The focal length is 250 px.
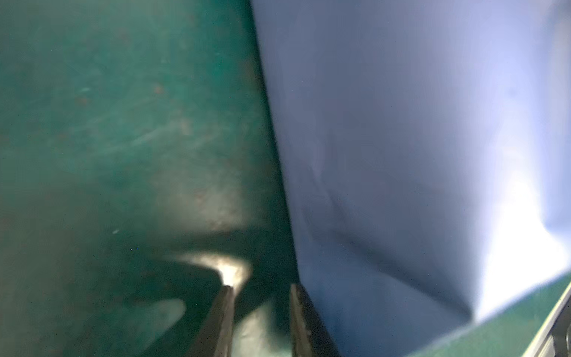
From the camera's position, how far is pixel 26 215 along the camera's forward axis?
2.58 inches

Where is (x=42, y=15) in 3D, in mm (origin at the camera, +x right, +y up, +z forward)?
(-72, 45, 64)

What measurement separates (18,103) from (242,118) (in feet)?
0.23

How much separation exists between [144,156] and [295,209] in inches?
2.35

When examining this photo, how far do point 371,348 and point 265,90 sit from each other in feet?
0.29

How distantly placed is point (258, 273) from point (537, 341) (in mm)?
311

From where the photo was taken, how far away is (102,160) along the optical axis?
75 millimetres

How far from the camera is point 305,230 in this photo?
10.1 centimetres

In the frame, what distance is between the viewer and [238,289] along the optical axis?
10.2 centimetres

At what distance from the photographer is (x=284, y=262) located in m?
0.11

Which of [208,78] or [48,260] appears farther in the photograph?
[208,78]

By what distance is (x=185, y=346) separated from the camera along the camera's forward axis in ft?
0.30

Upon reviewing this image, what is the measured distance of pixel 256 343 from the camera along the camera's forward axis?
10.8cm

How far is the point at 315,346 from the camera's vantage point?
0.07 m

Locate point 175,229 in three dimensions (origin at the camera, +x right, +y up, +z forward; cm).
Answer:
(-4.0, -1.7, 8.8)

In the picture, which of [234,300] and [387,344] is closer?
[387,344]

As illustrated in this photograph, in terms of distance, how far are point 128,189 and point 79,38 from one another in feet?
0.15

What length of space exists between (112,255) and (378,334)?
0.08 meters

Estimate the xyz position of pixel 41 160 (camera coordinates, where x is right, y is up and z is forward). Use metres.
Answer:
(-0.072, 0.005, 0.067)

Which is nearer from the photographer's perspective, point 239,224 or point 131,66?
point 131,66

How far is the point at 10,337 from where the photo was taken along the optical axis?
66 mm
